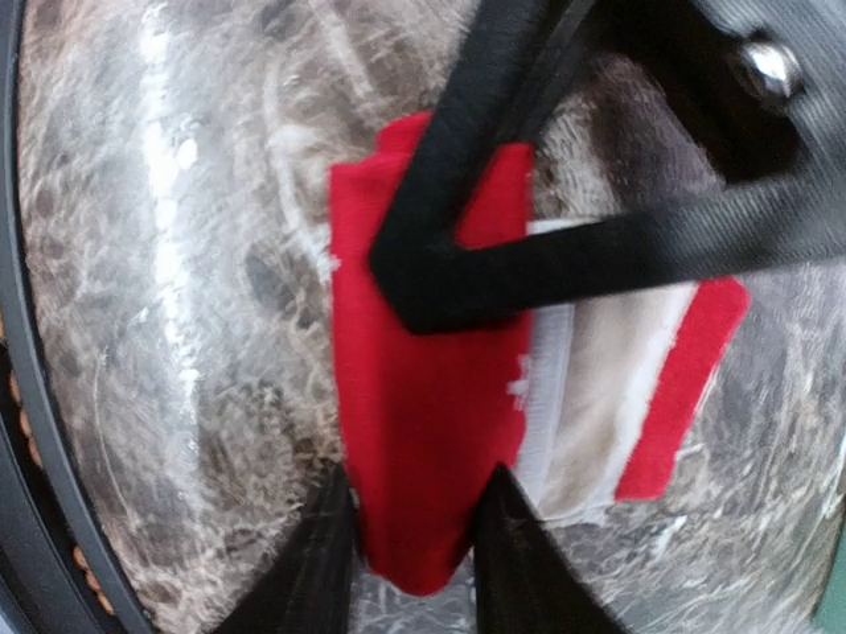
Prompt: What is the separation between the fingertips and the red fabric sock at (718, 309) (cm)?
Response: 8.3

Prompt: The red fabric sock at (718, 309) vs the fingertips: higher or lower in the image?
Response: higher

